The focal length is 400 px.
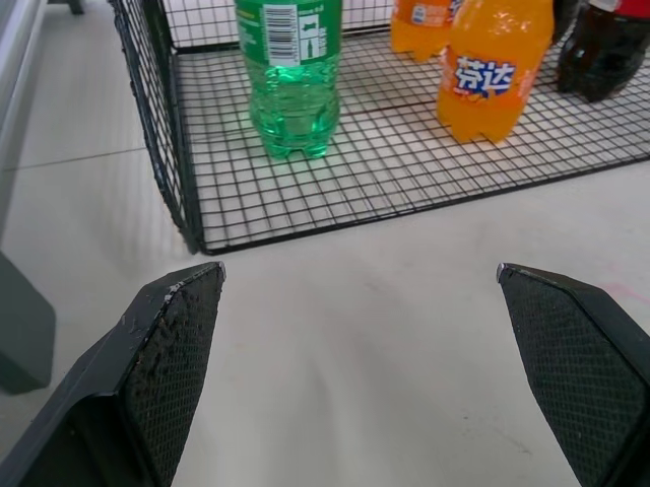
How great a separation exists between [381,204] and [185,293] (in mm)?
174

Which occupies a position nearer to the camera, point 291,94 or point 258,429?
point 258,429

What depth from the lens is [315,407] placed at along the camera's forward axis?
157 mm

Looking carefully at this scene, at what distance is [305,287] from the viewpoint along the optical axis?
0.196 meters

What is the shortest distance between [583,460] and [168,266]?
18.5 cm

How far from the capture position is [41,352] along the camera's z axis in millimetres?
168

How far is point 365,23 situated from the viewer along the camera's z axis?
1.364 ft

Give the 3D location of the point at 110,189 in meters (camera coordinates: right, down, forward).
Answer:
(-0.130, -0.035, 0.242)

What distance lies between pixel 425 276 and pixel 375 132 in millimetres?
134

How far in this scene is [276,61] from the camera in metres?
0.230

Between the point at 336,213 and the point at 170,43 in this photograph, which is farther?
the point at 170,43

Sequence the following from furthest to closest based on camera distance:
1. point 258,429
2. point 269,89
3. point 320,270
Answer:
point 269,89 → point 320,270 → point 258,429

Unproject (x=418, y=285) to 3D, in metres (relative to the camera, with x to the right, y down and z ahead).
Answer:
(0.047, 0.020, 0.198)

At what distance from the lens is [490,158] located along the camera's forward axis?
272 millimetres

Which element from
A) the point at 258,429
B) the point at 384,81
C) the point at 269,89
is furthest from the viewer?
the point at 384,81

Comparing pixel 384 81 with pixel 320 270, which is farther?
pixel 384 81

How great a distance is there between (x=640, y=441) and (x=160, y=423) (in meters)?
0.074

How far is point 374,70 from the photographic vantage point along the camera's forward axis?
0.355 meters

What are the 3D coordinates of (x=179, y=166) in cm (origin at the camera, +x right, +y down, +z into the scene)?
(-9.3, -5.1, 25.8)

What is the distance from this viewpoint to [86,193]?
24.0cm

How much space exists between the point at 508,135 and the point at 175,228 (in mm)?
241

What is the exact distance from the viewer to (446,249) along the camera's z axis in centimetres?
21.5

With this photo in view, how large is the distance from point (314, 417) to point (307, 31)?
0.195m
